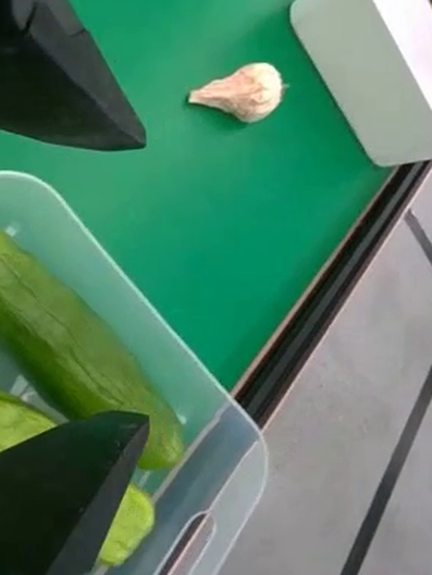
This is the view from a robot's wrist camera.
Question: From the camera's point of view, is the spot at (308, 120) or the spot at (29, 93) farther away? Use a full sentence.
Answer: Of the pair the spot at (29, 93) and the spot at (308, 120), the one farther out is the spot at (308, 120).

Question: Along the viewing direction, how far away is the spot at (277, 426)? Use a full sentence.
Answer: The camera's distance to the spot at (277, 426) comes out to 143.6 centimetres.

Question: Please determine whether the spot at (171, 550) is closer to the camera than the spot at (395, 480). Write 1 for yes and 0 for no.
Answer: 1

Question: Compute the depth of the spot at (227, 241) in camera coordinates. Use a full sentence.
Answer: In this image, the depth of the spot at (227, 241) is roughly 35.4 centimetres.

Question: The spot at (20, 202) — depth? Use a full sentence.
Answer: The camera is separated from the spot at (20, 202) by 21.1 centimetres.

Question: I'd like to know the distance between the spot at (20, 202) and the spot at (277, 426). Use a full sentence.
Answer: The straight-line distance between the spot at (20, 202) and the spot at (277, 426) is 132.3 centimetres.

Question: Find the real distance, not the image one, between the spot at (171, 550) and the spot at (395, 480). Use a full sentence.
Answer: Going straight from the spot at (171, 550) to the spot at (395, 480) covers 171.7 centimetres.

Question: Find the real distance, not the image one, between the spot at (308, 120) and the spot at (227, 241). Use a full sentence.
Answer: In the real scene, the spot at (308, 120) and the spot at (227, 241) are separated by 14.9 centimetres, point to point.

